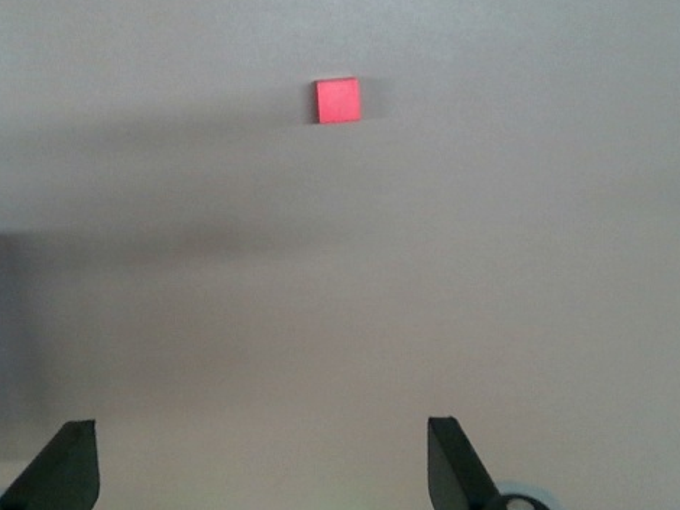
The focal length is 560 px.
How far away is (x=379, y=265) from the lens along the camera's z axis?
56.6 cm

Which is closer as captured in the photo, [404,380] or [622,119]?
[622,119]

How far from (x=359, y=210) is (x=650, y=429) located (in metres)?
0.43

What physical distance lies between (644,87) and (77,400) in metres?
0.65

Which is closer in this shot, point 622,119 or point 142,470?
point 622,119

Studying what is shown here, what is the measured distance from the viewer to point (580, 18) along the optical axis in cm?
50.0

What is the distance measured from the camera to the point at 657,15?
1.656ft

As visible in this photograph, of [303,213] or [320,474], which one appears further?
[320,474]

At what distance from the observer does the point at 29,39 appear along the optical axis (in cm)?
46.1

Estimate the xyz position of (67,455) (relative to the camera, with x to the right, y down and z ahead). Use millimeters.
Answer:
(-64, 47, 128)

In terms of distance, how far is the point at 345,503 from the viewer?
66.8cm

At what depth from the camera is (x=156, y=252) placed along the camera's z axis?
54.0 centimetres

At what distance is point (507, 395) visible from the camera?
63.4cm

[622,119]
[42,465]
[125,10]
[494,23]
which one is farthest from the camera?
[622,119]

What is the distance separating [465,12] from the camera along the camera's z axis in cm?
48.9

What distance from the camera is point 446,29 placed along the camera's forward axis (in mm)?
492

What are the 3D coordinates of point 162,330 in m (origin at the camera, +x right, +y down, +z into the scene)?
(-0.183, 0.077, 0.570)

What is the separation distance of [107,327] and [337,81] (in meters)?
0.34

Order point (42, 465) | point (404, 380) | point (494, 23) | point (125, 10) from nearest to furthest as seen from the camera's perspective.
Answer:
point (42, 465) → point (125, 10) → point (494, 23) → point (404, 380)

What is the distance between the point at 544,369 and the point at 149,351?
0.42 m

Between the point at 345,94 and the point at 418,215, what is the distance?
14.4cm

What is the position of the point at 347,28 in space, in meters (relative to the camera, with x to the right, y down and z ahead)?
(0.007, -0.201, 0.485)

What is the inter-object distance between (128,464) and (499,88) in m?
0.56
